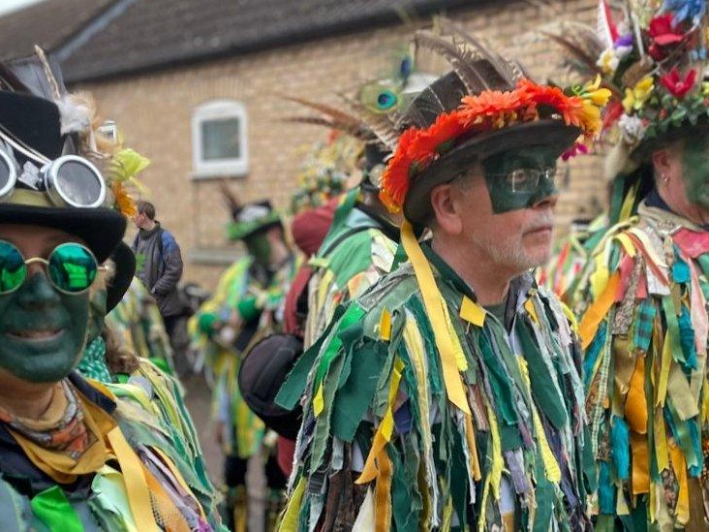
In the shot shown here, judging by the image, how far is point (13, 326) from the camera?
146cm

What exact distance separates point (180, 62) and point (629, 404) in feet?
29.0

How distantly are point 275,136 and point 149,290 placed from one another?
7.82m

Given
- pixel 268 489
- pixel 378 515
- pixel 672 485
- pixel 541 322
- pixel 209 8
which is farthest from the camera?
pixel 209 8

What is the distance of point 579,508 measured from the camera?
2.45 m

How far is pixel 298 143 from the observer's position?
9516 millimetres

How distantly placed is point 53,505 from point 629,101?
2.85m

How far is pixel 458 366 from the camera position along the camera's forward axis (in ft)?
7.26

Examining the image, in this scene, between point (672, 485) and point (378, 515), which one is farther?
point (672, 485)

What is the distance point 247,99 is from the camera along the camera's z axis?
10119mm

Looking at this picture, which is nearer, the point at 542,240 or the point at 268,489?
the point at 542,240

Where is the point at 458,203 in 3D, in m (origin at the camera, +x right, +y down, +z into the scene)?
(0.29, -0.17, 2.35)

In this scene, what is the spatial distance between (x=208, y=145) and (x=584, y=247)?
23.6 ft

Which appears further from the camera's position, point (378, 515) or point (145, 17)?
point (145, 17)

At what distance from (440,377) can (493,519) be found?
396mm

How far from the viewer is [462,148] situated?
226 cm

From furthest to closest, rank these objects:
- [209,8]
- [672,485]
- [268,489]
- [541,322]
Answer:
[209,8] → [268,489] → [672,485] → [541,322]

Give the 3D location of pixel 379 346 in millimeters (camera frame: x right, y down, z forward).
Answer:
(64, 210, 2210)

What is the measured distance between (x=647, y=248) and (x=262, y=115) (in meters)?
7.19

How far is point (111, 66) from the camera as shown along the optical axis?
11915 millimetres

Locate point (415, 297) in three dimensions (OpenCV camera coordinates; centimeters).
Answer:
(16, 9, 230)

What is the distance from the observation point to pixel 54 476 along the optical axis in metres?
1.52

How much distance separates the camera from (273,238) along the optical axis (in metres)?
5.93
